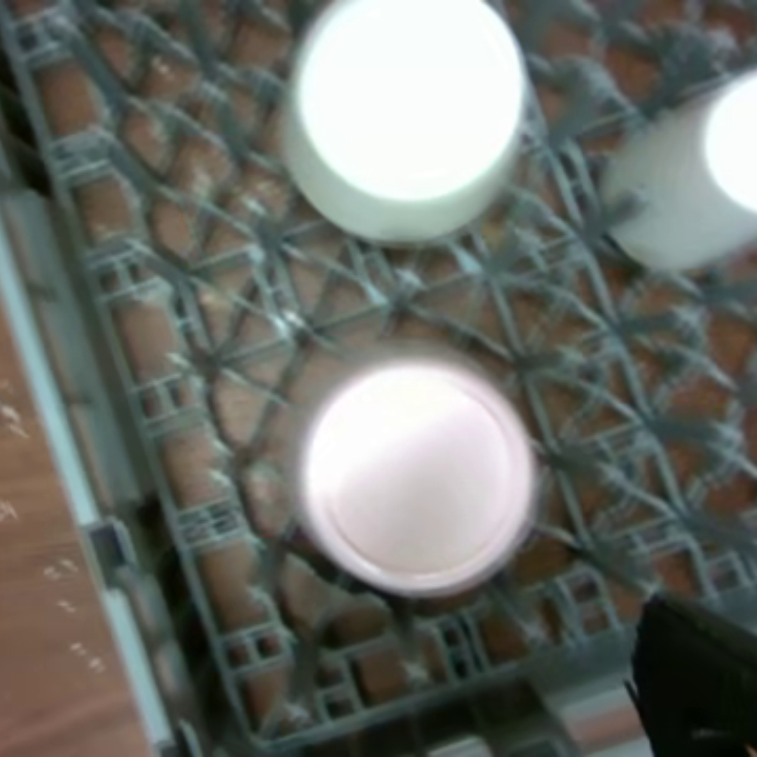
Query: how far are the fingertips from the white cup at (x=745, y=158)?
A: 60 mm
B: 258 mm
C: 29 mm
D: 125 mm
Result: B
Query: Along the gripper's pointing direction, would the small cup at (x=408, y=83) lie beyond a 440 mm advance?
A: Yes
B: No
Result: B
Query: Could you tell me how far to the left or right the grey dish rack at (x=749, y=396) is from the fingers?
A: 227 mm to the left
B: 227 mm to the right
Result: B
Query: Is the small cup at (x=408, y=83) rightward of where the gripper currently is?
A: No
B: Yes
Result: B
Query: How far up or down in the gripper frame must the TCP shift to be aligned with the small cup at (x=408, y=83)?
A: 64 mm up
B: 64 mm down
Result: A
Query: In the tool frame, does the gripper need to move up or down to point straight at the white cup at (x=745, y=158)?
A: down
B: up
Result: B
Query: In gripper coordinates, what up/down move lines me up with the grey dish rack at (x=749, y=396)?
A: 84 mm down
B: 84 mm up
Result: A
